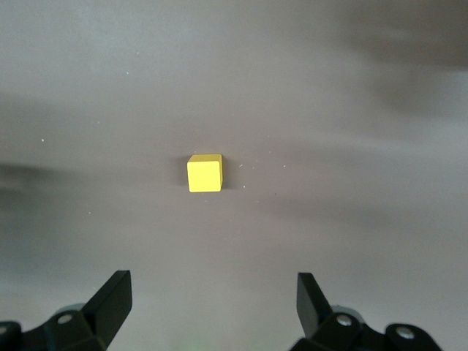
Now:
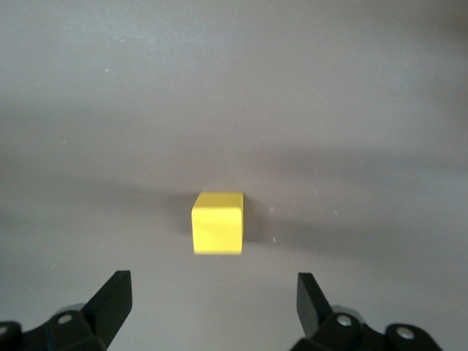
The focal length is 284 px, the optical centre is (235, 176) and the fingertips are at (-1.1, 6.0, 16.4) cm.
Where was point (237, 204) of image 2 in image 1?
[217, 159]
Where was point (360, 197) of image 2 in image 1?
[300, 155]
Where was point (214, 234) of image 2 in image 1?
[202, 178]
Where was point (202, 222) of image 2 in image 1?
[194, 170]
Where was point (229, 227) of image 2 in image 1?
[212, 172]
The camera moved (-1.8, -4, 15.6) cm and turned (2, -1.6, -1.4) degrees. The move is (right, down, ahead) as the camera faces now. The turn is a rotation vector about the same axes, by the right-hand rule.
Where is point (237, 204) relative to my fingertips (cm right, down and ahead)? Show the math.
In image 1: (217, 159)
Lens distortion: small
Without the rotation = (217, 159) rotated by (-2, 1.6, 1.4) degrees = (225, 169)
Disparity in y = 169 − 204 = -35 px
Pixels from centre = 169 − 176 = -7 px
Depth = (focal length × move down − pixels from centre × move ahead) ÷ disparity = (284 × (-4) − (-7) × 15.6) ÷ (-35) = (-1136 − (-109.2)) ÷ (-35) = -1026.8 ÷ (-35) = 29.3 cm
Right of the camera = (x − centre x) × depth ÷ focal length = (237 − 235) × 29.3 ÷ 284 = 0.2 cm
Down from the camera = (y − centre y) × depth ÷ focal length = (204 − 176) × 29.3 ÷ 284 = 2.9 cm
From the fingertips = (right, down, depth) − fingertips = (0.2, 2.9, 29.3) − (-1.1, 6.0, 16.4) = (1.3, -3.1, 12.9) cm
Would closing now pinch that exact spot? no
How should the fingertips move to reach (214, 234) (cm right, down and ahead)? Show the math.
In image 1: (202, 178)
Lens distortion: small
Without the rotation = (202, 178) rotated by (-2, 1.6, 1.4) degrees = (210, 187)
Disparity in y = 187 − 234 = -47 px
Pixels from centre = 187 − 176 = 11 px
Depth = (focal length × move down − pixels from centre × move ahead) ÷ disparity = (284 × (-4) − 11 × 15.6) ÷ (-47) = (-1136 − 171.6) ÷ (-47) = -1307.6 ÷ (-47) = 27.8 cm
Right of the camera = (x − centre x) × depth ÷ focal length = (214 − 235) × 27.8 ÷ 284 = -2.1 cm
Down from the camera = (y − centre y) × depth ÷ focal length = (234 − 176) × 27.8 ÷ 284 = 5.7 cm
From the fingertips = (right, down, depth) − fingertips = (-2.1, 5.7, 27.8) − (-1.1, 6.0, 16.4) = (-1.0, -0.3, 11.4) cm
Would closing now pinch that exact spot? no
